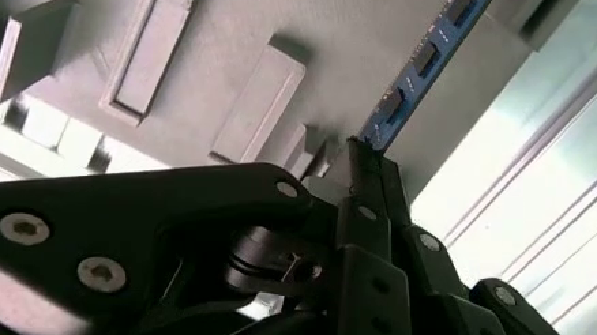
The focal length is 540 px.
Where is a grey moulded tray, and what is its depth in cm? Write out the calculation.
Location: (165, 7)
Endpoints: (126, 37), (172, 56)
Size in pixels = √((172 − 126)² + (56 − 37)²) = 50 px
True size ≈ 1.8 cm
Distance from the camera = focal length × true size / size in pixels = 540 × 1.8 / 50 = 19.4 cm
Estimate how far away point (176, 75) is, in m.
0.218
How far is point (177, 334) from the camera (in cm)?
9.3
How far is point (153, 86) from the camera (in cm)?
21.1
